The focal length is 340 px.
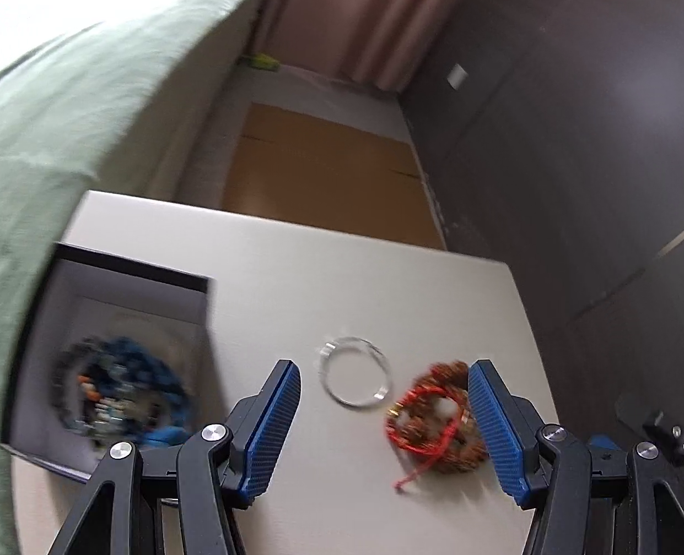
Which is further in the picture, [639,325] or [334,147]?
[334,147]

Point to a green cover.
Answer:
(49, 77)

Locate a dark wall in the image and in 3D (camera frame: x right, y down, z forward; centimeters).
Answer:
[628, 115], at (58.6, -34.7, 46.0)

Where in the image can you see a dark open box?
(120, 275)

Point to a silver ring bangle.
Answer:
[356,380]

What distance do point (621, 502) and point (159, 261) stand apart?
0.906 ft

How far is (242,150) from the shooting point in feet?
3.189

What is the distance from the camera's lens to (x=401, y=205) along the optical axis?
108.3cm

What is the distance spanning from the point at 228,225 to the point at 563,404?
0.700 m

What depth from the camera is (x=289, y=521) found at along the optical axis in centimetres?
16.2

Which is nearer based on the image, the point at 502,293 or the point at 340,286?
the point at 340,286

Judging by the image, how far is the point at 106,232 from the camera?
21.6 cm

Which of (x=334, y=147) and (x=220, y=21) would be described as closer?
(x=220, y=21)

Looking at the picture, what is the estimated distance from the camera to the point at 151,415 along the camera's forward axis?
6.17 inches

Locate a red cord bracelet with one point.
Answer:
(437, 426)

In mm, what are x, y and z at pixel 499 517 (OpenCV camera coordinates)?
(116, 189, 195)

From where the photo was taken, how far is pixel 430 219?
1.098 metres

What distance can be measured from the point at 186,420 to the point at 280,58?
1.599 meters

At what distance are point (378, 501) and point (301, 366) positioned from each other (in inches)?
4.14

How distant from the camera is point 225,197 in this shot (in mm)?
852

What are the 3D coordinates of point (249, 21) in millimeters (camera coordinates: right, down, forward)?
(-376, -945, 968)

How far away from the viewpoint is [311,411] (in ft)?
0.683

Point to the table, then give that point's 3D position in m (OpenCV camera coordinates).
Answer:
(352, 281), at (0.008, 0.003, 0.277)
